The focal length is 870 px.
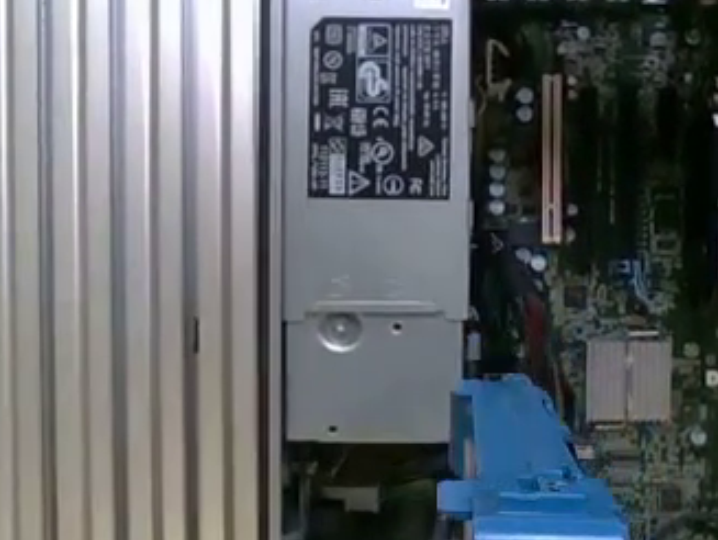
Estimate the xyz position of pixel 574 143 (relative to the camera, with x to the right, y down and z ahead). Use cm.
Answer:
(11.3, -6.6, 45.3)

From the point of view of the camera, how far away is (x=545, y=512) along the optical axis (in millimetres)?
125

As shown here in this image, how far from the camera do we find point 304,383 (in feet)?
1.04

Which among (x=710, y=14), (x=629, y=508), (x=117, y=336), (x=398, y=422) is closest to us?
(x=398, y=422)

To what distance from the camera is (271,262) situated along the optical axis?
31.7cm

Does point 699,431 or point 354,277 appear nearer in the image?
point 354,277

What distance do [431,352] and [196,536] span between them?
0.858 feet

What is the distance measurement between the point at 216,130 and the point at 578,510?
416 millimetres

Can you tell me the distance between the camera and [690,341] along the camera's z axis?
17.54 inches

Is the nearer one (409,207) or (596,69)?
(409,207)

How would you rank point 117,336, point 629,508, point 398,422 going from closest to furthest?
point 398,422 < point 629,508 < point 117,336

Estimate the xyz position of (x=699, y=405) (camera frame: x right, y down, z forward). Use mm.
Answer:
(181, 72, 445)

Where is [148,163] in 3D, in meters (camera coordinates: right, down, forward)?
(-0.118, -0.060, 0.511)

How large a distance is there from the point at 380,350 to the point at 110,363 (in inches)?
9.81

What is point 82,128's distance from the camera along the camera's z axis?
20.47 inches

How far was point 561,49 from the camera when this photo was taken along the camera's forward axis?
1.468 feet

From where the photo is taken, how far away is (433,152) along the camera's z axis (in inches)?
12.36

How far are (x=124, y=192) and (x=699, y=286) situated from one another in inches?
12.77

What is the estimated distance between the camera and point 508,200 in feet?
1.49

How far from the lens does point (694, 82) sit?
449 millimetres

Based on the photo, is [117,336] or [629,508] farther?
[117,336]

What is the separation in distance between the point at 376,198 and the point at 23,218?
0.28 metres

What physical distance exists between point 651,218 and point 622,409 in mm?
102
